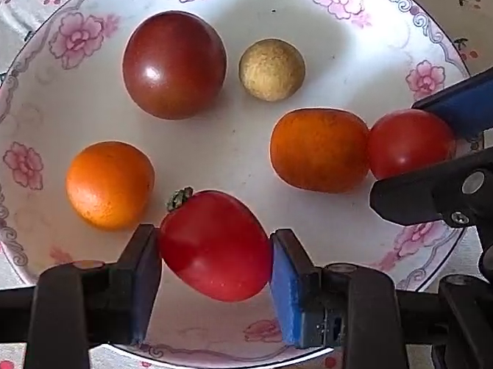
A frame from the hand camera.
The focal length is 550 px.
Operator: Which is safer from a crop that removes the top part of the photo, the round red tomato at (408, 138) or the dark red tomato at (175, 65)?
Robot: the round red tomato
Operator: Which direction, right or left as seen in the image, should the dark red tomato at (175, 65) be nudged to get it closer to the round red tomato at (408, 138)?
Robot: right
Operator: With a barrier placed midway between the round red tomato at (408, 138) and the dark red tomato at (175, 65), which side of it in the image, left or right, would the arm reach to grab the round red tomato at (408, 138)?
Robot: right
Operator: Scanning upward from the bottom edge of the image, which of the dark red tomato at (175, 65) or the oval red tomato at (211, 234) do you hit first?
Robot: the oval red tomato
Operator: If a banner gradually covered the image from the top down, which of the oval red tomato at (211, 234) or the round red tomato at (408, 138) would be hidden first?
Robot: the round red tomato
